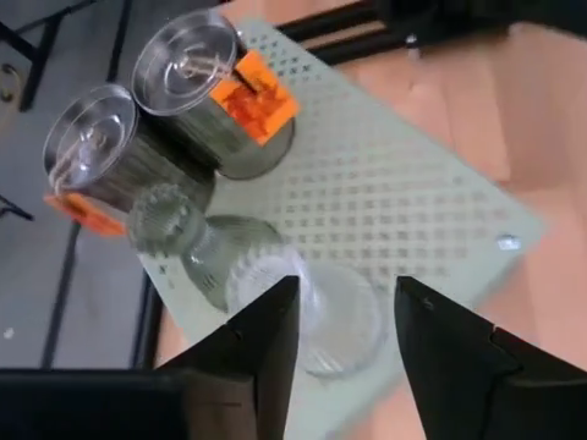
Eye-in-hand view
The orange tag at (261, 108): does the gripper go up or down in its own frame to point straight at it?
up
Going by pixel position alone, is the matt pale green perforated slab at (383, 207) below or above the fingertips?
above
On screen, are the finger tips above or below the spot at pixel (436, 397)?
above
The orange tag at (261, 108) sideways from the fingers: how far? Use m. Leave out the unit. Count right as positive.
-0.040
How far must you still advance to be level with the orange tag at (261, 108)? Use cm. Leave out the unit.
15.3
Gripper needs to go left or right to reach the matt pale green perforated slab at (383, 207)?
right
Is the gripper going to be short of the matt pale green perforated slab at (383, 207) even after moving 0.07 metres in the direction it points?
yes
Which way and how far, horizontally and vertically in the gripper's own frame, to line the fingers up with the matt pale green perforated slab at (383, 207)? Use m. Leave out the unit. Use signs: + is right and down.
[0.037, 0.021]
